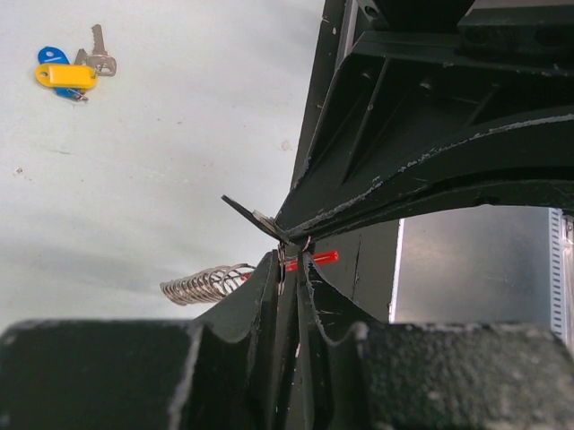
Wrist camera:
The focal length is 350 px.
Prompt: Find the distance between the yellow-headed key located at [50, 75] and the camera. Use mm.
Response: It's 309 millimetres away.

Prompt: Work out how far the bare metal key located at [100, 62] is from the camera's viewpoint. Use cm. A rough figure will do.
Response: 34 centimetres.

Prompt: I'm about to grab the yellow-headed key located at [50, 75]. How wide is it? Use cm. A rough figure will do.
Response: My estimate is 2 centimetres.

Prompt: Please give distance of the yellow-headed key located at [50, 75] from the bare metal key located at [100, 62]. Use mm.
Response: Roughly 47 millimetres in a straight line.

